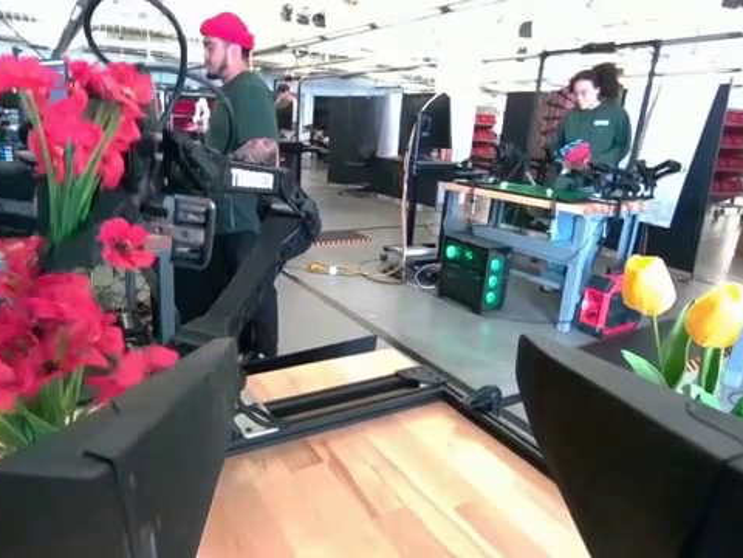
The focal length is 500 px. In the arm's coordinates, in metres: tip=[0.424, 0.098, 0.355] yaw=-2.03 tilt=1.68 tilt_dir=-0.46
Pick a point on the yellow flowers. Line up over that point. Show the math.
Yellow flowers: at (711, 316)
Going straight down, the gripper lands: below the image
Gap right in the image ≈ 0.248 m
Gap up in the image ≈ 0.211 m
Image right, in the arm's axes = (cos(yaw), sin(yaw)) = (cos(-2.03), sin(-2.03)) = (-0.443, -0.896)
Image up, in the arm's axes = (-sin(yaw), cos(yaw)) = (0.896, -0.443)
Move = gap right × image right + gap up × image up = 0.248 × (-0.443, -0.896) + 0.211 × (0.896, -0.443) = (0.079, -0.316) m
New position = tip + move = (0.424, 0.098) + (0.079, -0.316) = (0.503, -0.218) m
Length of the move = √(0.079² + (-0.316)²) = 0.326 m
Lined up before moving (within 0.02 m)? 0.326 ≥ 0.02, so no
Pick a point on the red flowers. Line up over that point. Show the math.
Red flowers: at (47, 304)
Going straight down, the gripper lands: below the image
Gap right in the image ≈ -0.182 m
Gap up in the image ≈ 0.198 m
Image right, in the arm's axes = (cos(yaw), sin(yaw)) = (cos(-2.03), sin(-2.03)) = (-0.443, -0.896)
Image up, in the arm's axes = (-sin(yaw), cos(yaw)) = (0.896, -0.443)
Move = gap right × image right + gap up × image up = -0.182 × (-0.443, -0.896) + 0.198 × (0.896, -0.443) = (0.258, 0.075) m
New position = tip + move = (0.424, 0.098) + (0.258, 0.075) = (0.682, 0.173) m
Length of the move = √(0.258² + 0.075²) = 0.269 m
Lined up before moving (within 0.02 m)? 0.269 ≥ 0.02, so no
